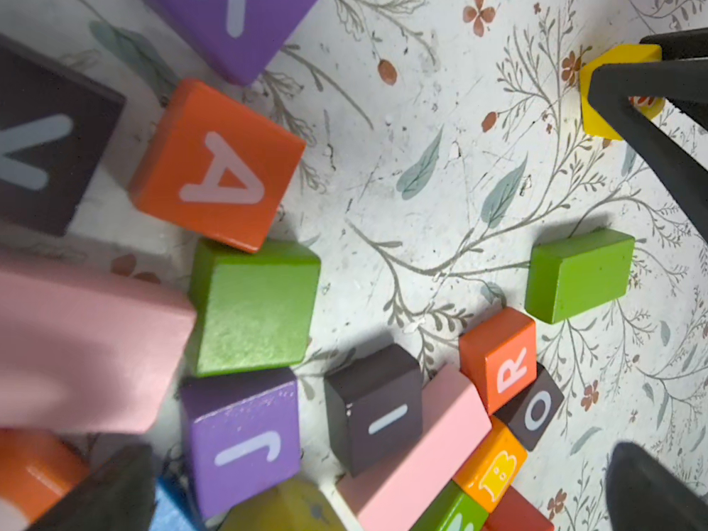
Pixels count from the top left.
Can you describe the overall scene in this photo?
Colourful toy blocks are scattered and clustered on a white surface printed with leaves, vines and small flowers. Many of the blocks have white letters or symbols on them. Dark gripper parts reach in from the right side.
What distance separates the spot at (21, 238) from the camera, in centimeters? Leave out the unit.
10.8
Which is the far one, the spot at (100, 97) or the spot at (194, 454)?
spot at (194, 454)
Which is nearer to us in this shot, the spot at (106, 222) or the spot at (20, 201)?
spot at (20, 201)
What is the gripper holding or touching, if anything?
A small yellow block
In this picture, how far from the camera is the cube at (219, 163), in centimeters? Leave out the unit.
10.8
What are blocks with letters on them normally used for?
They are normally used as toys for children to play with and learn letters.
